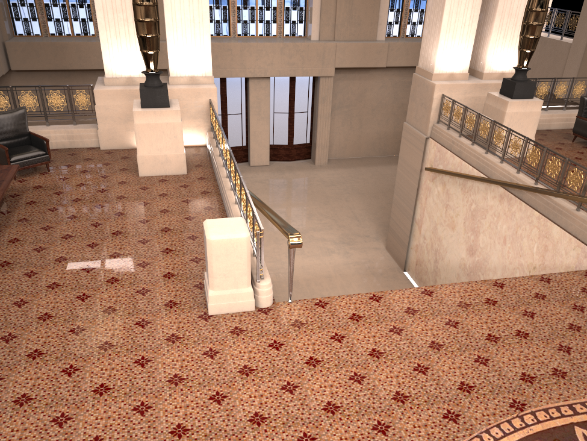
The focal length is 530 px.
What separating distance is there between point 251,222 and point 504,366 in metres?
2.75

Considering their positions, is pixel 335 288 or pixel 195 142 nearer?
pixel 195 142

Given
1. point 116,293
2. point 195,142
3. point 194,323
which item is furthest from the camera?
point 195,142

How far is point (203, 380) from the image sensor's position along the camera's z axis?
163 inches

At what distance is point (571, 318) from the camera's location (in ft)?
16.7

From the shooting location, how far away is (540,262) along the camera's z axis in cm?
729

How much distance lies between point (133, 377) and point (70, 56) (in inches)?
497

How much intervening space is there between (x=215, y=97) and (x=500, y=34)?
534cm

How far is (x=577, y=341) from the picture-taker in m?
4.76

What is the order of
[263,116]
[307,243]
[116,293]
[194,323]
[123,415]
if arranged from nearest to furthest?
[123,415] < [194,323] < [116,293] < [307,243] < [263,116]

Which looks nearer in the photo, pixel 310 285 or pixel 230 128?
pixel 310 285

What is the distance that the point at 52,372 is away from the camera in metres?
4.17

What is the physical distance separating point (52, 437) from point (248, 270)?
2.09m

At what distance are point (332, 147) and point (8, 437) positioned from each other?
50.1ft

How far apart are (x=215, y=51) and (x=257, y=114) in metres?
2.19

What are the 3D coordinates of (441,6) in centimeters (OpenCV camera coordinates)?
(260, -372, 978)

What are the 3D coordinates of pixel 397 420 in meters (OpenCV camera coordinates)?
(0.78, 1.48, 3.82)

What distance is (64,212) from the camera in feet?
22.4

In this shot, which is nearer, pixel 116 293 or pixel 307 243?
pixel 116 293

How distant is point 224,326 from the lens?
15.7 ft

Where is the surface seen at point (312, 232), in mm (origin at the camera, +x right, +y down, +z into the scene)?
(462, 296, 13177)

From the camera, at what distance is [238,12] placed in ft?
52.2

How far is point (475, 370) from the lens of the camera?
435cm
